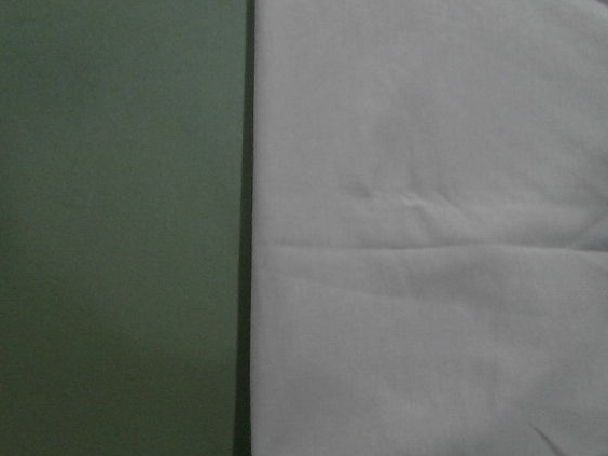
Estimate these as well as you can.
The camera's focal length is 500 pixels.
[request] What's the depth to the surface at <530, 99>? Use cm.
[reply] 20.5
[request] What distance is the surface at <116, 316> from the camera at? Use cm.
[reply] 16.2
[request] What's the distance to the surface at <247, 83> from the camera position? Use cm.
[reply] 18.2
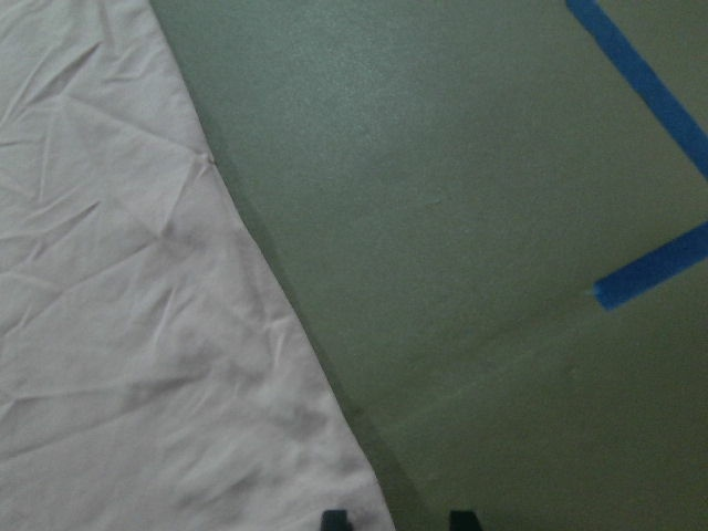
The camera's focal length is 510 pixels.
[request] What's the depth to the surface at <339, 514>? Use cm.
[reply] 15.5
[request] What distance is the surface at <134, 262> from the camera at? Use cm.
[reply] 19.0
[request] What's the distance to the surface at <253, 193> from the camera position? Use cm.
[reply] 19.3
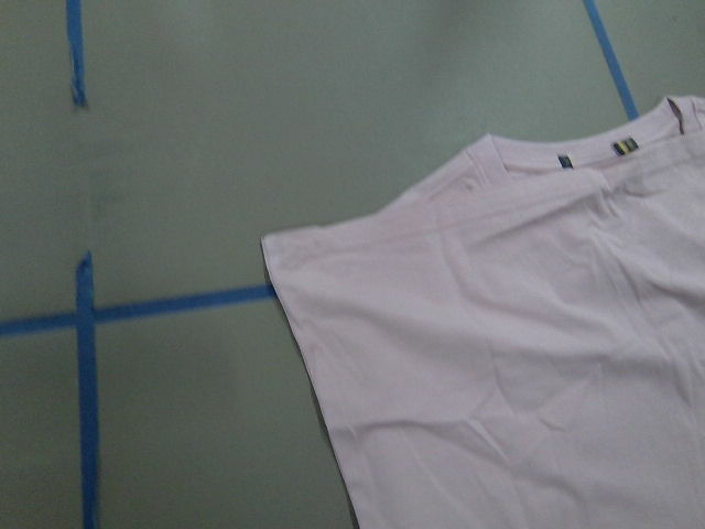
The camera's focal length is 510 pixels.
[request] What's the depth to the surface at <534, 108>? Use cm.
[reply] 35.5
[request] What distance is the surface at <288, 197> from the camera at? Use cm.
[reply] 31.2
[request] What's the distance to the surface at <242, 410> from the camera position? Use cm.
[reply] 27.9
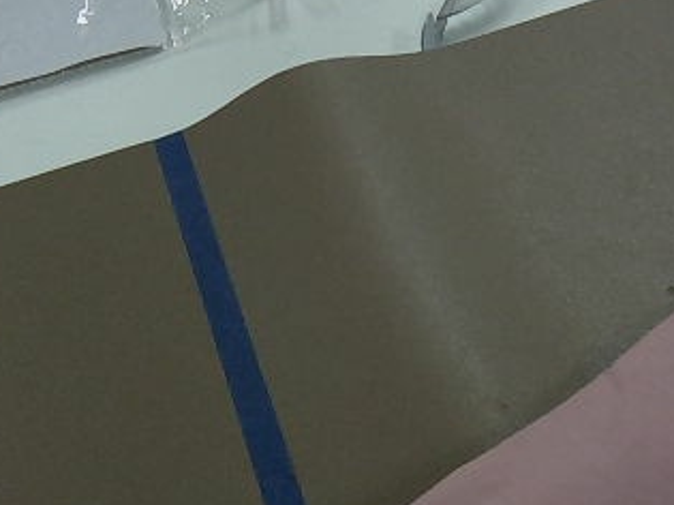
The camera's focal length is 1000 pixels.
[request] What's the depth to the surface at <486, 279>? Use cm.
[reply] 28.7
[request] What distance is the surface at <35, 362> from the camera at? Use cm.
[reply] 28.7
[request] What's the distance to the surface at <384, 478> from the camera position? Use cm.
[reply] 25.5
